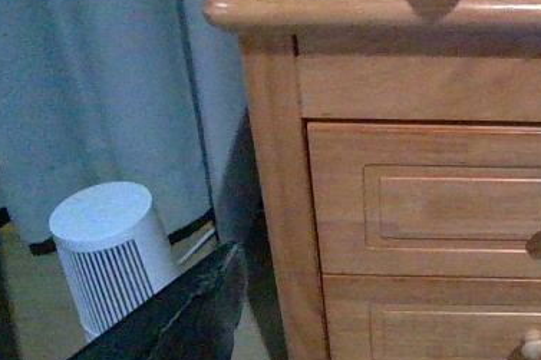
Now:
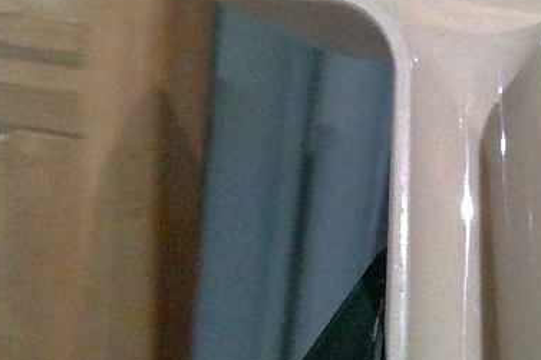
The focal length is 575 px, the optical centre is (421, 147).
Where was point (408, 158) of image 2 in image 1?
moved
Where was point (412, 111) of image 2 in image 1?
moved
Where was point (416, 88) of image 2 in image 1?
moved
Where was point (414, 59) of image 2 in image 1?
moved
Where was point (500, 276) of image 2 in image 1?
moved
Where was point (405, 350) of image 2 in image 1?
moved
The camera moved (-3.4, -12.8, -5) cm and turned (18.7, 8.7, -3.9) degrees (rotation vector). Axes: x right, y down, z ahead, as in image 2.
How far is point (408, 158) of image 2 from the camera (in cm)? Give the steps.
In image 1: it moved, so can't triangulate
Depth by eye ≈ 8.2 cm
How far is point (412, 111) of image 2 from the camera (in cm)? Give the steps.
In image 1: it moved, so can't triangulate
Depth by eye ≈ 8.6 cm
